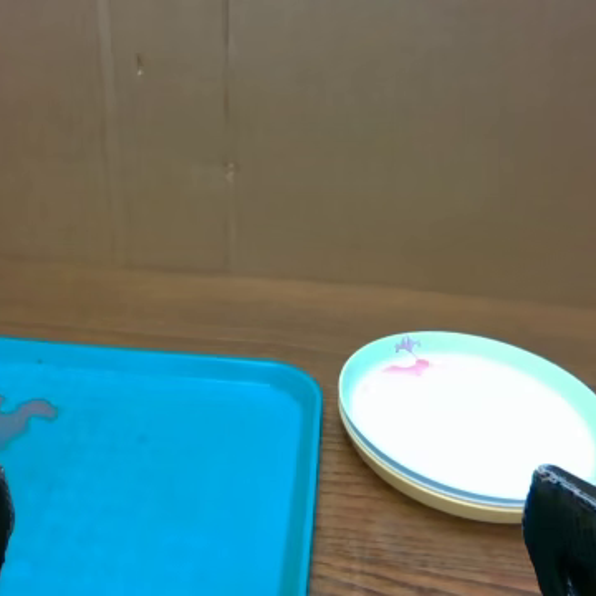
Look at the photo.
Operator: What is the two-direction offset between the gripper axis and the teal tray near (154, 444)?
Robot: 7.8 cm left, 17.6 cm down
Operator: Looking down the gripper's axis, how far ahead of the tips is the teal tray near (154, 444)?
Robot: about 22.3 cm
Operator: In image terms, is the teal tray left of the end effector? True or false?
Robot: true
